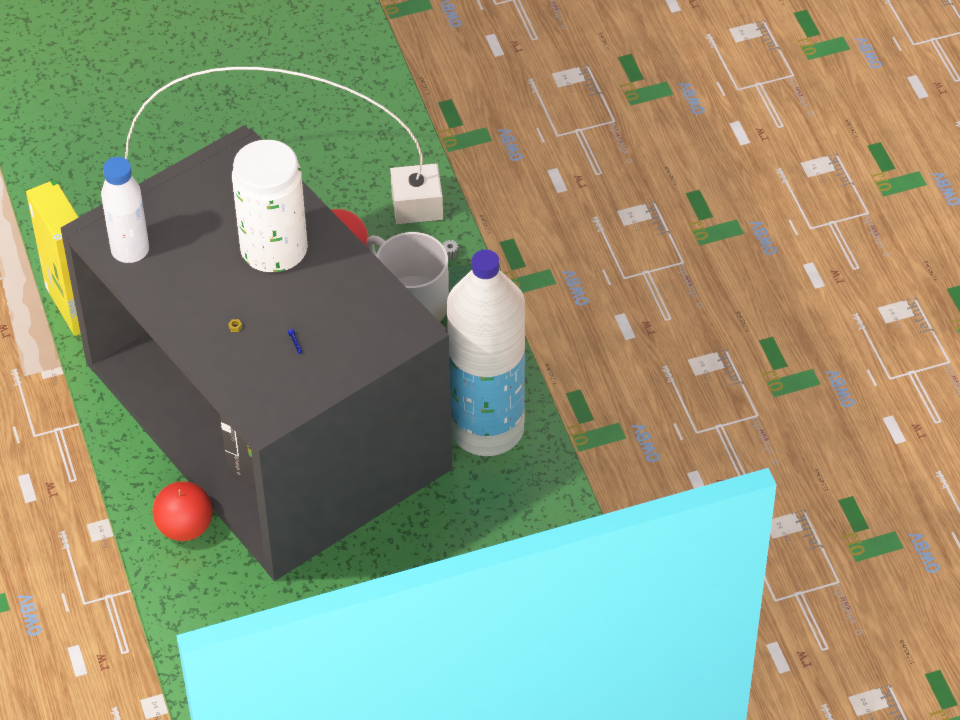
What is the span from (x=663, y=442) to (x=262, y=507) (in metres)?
1.38

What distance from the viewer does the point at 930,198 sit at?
187.71 inches

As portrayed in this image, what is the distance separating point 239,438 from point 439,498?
0.25m

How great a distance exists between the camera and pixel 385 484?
331.7cm

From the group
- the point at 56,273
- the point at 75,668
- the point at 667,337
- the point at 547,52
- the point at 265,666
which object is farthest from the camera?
the point at 547,52

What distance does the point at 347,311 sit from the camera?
3212 millimetres

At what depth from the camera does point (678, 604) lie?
9.090ft

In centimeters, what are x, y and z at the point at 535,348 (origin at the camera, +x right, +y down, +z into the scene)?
(8.8, -1.8, 458.5)

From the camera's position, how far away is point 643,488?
4420mm

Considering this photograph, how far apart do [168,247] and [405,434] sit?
34.2cm

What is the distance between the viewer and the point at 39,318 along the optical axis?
4.46 metres

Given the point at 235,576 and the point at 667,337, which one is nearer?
the point at 235,576

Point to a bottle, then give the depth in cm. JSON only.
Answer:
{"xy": [486, 358], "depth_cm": 325.5}

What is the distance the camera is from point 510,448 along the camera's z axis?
3.41 meters

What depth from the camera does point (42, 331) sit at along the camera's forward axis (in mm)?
4490

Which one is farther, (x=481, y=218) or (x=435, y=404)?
(x=481, y=218)

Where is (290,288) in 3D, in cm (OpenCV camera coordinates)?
(-21.2, -8.0, 323.3)

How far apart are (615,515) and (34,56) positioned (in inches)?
57.68
